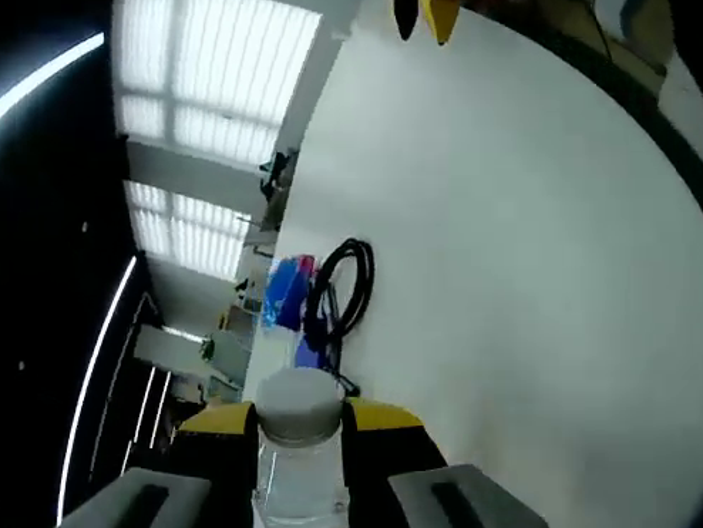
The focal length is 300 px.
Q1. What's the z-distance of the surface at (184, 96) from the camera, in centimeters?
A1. 207.2 cm.

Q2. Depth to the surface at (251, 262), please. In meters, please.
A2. 3.997 m.

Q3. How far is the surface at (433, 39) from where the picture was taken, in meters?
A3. 0.277 m.

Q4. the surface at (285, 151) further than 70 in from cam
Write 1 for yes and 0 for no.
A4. 1

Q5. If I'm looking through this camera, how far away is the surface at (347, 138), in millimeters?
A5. 563 mm.

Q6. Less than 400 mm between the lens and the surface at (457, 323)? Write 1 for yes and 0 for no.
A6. 1

